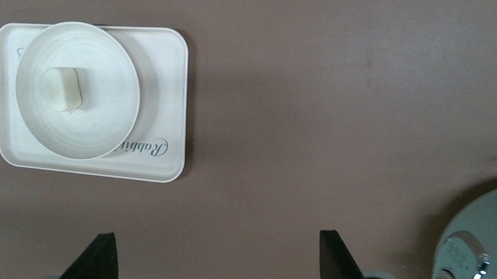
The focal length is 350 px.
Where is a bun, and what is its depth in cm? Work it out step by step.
Pixel: (61, 90)
Edges: (57, 68), (64, 111)
Size in the image = sqrt((64 - 57)**2 + (111 - 68)**2) = 44 px
Physical size ~ 6.5 cm
Depth = focal length * physical size / size in the image = 350 * 6.5 / 44 = 51.7 cm
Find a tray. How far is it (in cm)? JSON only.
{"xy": [164, 101], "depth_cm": 49.3}
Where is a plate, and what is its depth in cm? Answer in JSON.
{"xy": [107, 120], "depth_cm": 51.2}
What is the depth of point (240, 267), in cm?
50.6
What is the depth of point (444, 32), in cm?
42.2
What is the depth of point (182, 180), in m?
0.505
